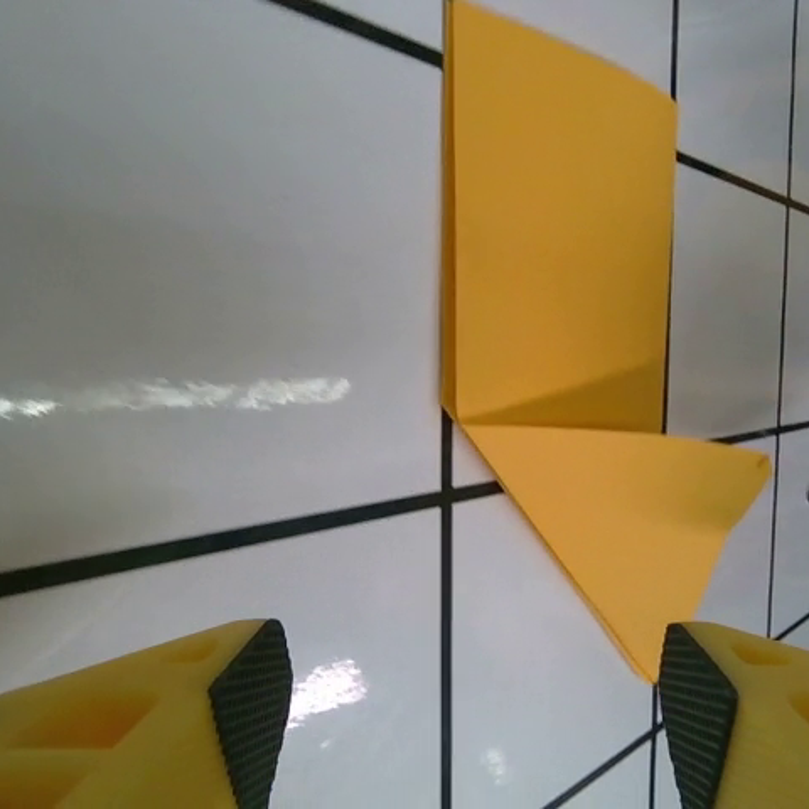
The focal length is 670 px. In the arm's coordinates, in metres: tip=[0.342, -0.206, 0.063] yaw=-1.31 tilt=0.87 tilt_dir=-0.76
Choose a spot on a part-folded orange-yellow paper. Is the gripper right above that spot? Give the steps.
Part-folded orange-yellow paper: pixel (557, 139)
Going straight down, the gripper lands at: (285, 574)
Offset right in the image: about 0.079 m
Offset up in the image: about 0.102 m
Image right, in the arm's axes = (cos(yaw), sin(yaw)) = (cos(-1.31), sin(-1.31)) = (0.258, -0.966)
Image up, in the arm's axes = (-sin(yaw), cos(yaw)) = (0.966, 0.258)
Move = offset right * image right + offset up * image up = 0.079 * (0.258, -0.966) + 0.102 * (0.966, 0.258) = (0.119, -0.050) m
Goal = tip + move = (0.342, -0.206) + (0.119, -0.050) = (0.461, -0.256) m
Length of the move = sqrt(0.119^2 + (-0.050)^2) = 0.129 m
Lined up (within 0.02 m)? 0.129 >= 0.02, so no
